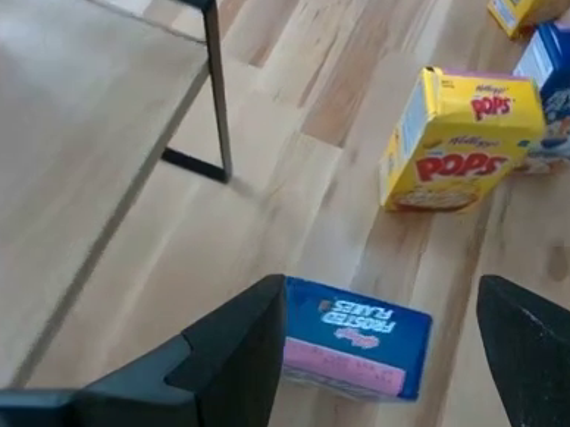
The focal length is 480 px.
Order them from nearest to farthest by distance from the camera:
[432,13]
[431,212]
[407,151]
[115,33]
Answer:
1. [115,33]
2. [407,151]
3. [431,212]
4. [432,13]

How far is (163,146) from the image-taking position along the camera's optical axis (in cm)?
22.5

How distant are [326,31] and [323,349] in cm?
32.3

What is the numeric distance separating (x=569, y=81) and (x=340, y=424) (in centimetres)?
27.3

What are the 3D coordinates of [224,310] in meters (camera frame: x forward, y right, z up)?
(0.087, -0.011, -0.017)

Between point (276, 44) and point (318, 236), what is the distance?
18.4 centimetres

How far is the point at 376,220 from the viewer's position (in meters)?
0.368

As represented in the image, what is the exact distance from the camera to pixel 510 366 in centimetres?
8.4

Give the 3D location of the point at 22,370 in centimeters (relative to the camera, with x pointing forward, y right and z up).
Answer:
(18.4, -9.4, -5.7)

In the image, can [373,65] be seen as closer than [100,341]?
No

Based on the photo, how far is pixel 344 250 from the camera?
14.09 inches

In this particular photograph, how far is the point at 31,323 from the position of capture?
0.614ft

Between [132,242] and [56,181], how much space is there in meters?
0.149

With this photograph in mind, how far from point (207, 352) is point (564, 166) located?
1.381ft

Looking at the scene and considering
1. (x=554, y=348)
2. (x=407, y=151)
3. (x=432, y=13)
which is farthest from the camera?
(x=432, y=13)

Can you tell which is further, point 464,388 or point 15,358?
point 464,388

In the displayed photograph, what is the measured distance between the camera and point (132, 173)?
0.695 feet

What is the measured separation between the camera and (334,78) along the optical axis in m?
0.417

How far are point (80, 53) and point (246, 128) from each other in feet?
0.566

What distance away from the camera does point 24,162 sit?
0.211 m

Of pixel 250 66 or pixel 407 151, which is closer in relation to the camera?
pixel 407 151

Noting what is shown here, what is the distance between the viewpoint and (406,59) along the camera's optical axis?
430 mm

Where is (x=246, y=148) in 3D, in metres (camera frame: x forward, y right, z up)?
(0.386, -0.030, 0.051)
